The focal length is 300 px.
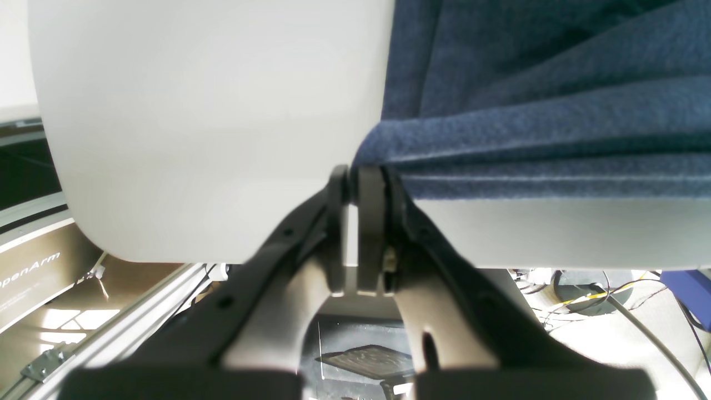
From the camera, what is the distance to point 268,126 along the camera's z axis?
196 mm

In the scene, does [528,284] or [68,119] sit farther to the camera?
[528,284]

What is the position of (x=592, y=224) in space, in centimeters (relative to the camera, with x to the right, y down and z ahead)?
(14.1, 1.3, 18.2)

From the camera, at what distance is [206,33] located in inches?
7.30

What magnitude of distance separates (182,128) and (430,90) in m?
0.167

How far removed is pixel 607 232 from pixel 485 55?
5.13 inches

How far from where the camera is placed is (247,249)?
228mm

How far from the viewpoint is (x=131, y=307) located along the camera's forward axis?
52.5 centimetres

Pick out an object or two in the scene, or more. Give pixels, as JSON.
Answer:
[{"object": "shirt", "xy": [500, 138]}]

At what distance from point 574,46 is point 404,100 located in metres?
0.087

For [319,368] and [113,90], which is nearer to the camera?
[113,90]

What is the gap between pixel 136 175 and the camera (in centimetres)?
22.6

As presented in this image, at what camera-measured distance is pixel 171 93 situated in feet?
0.660

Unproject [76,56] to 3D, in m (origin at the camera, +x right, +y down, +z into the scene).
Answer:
(-0.197, -0.101, 0.205)

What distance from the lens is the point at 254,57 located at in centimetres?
18.5

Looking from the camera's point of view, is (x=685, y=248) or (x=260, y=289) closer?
(x=260, y=289)

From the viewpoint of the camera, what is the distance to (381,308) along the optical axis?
57.4cm

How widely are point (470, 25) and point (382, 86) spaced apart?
0.055m
